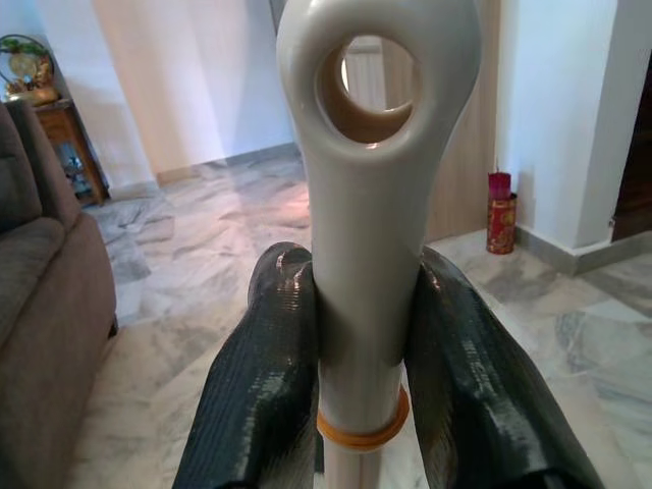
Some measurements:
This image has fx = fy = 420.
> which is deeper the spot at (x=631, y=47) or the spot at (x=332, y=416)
spot at (x=631, y=47)
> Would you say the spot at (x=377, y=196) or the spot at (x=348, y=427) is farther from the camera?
spot at (x=348, y=427)
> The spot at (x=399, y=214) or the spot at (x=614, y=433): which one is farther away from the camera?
spot at (x=614, y=433)
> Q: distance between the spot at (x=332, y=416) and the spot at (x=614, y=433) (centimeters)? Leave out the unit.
109.7
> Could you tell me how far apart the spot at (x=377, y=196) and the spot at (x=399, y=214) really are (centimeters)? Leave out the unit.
0.6
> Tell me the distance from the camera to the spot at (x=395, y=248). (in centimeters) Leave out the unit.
7.0
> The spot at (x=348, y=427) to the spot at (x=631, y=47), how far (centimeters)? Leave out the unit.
139.3
